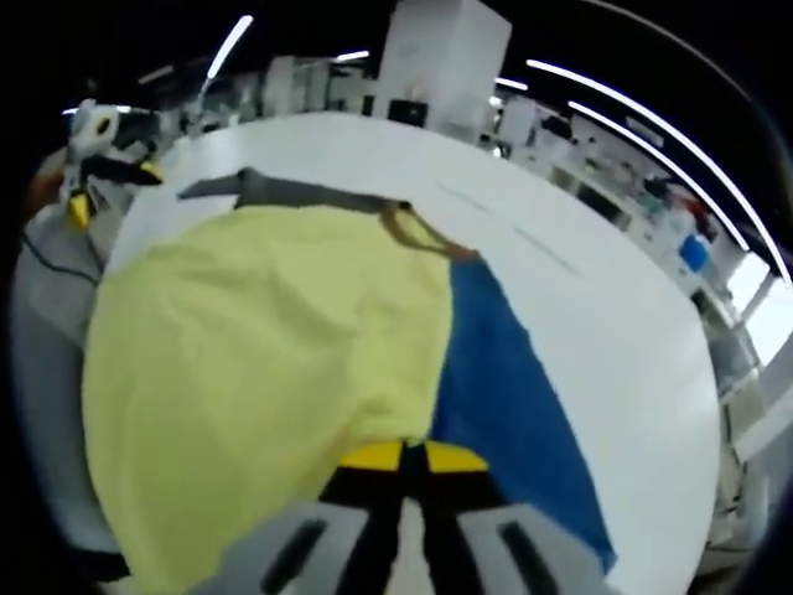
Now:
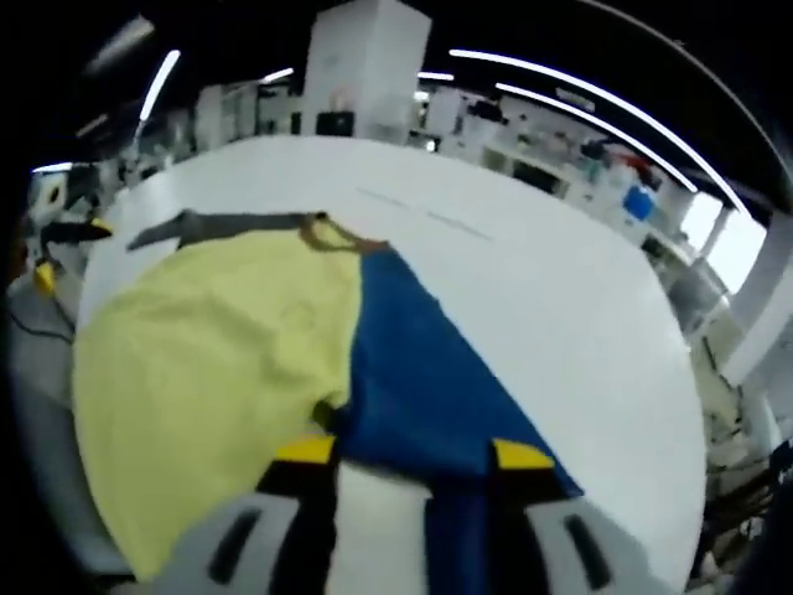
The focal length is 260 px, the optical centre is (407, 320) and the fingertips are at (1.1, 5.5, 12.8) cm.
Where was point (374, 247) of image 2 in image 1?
[466, 255]
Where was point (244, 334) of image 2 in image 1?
[305, 322]
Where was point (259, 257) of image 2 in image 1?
[331, 237]
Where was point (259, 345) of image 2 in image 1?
[323, 334]
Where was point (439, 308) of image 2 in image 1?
[528, 340]
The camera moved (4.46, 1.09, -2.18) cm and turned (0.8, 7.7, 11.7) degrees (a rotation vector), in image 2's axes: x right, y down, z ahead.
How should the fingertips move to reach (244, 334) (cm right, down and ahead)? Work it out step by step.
Match in image 1: (305, 322)
Lens distortion: too large to triangulate
Depth by eye: about 18.9 cm
Right of the camera: about -13.8 cm
Down from the camera: about 1.1 cm
Offset = (right, down, depth) - fingertips = (-13.8, 1.1, 18.9) - (1.1, 5.5, 12.8) = (-14.9, -4.4, 6.1) cm
If I closed now, would that point be between the fingertips? no
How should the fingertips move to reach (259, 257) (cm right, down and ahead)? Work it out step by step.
Match in image 1: (331, 237)
Lens distortion: too large to triangulate
Depth by eye: about 26.5 cm
Right of the camera: about -17.5 cm
Down from the camera: about -7.6 cm
Offset = (right, down, depth) - fingertips = (-17.5, -7.6, 26.5) - (1.1, 5.5, 12.8) = (-18.6, -13.1, 13.7) cm
If I closed now, would that point be between the fingertips? no
